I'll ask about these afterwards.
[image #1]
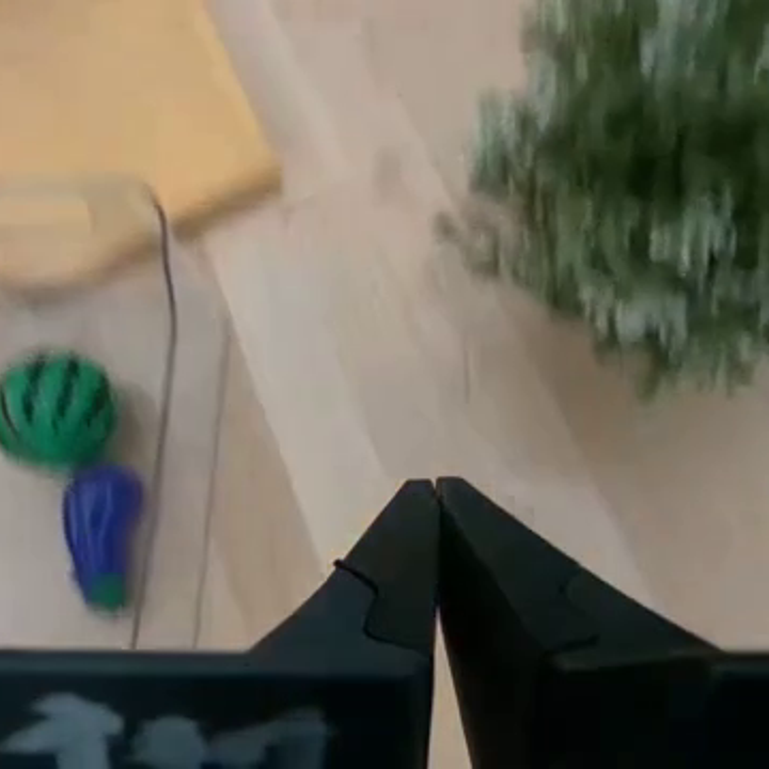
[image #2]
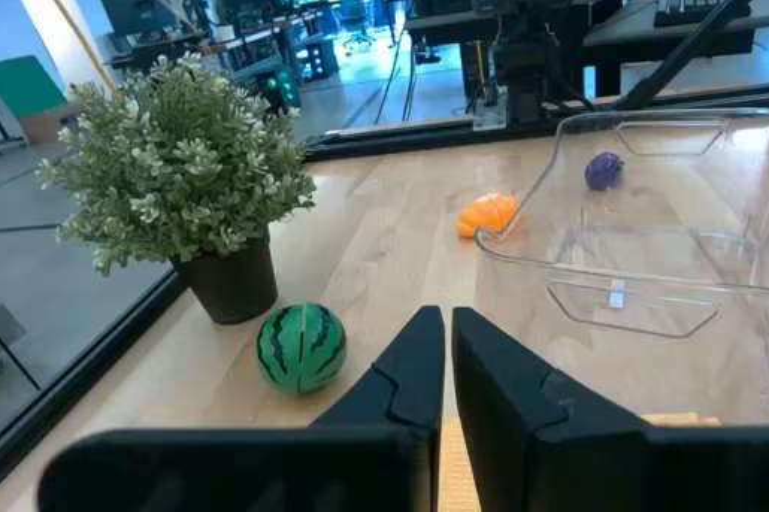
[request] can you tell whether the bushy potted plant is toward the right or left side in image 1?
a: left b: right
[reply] b
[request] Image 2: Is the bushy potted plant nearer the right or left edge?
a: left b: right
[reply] a
